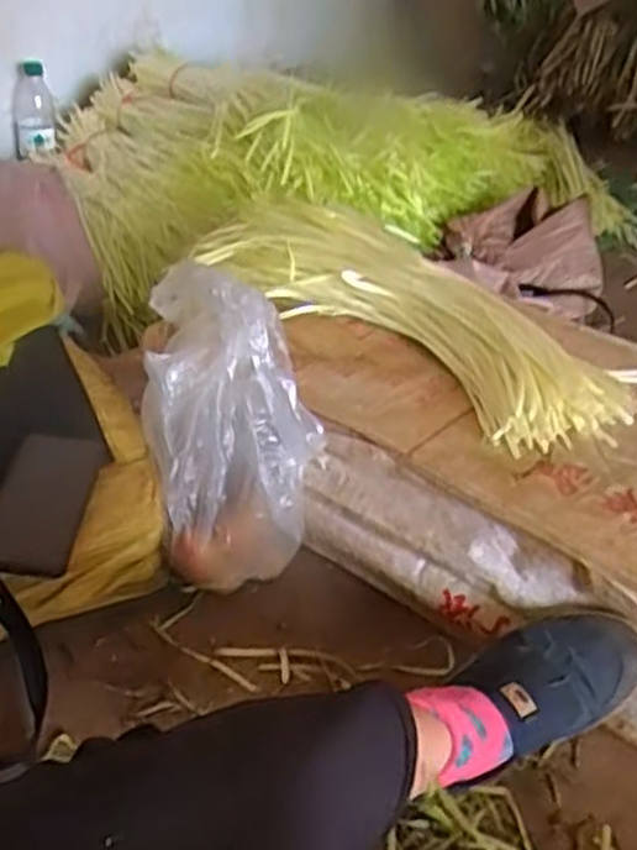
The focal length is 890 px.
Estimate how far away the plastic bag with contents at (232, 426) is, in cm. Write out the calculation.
Edges: (185, 261), (243, 586)
Real size ≈ 31.1 cm
Size in pixels = √((243 - 185)² + (586 - 261)²) = 330 px
Depth = focal length · real size / size in pixels = 890 · 31.1 / 330 = 83.9 cm
